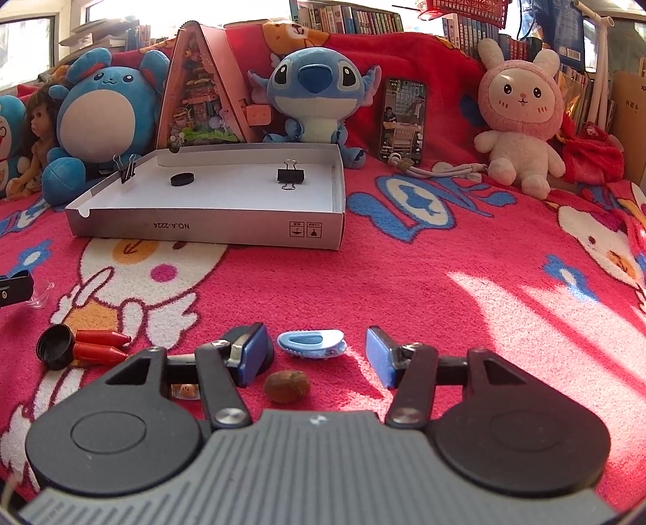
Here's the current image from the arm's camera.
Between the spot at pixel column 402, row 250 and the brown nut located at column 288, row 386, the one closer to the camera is the brown nut located at column 288, row 386.
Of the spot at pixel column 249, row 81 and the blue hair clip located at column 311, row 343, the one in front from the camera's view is the blue hair clip located at column 311, row 343.
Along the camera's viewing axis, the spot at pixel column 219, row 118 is 42cm out.
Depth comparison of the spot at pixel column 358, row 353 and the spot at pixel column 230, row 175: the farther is the spot at pixel column 230, row 175.
